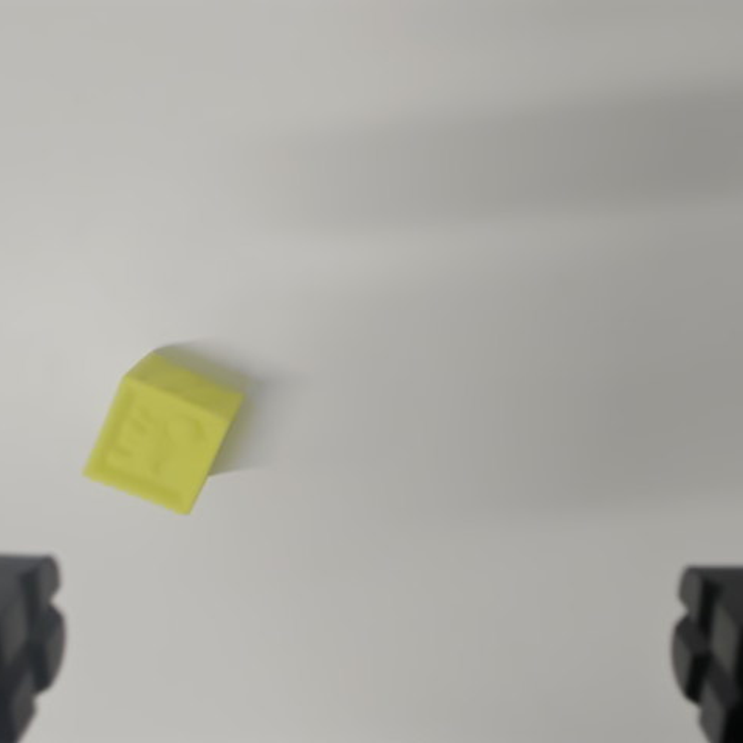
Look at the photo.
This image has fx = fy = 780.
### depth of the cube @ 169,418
373 millimetres.

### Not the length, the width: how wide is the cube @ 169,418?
53 millimetres.

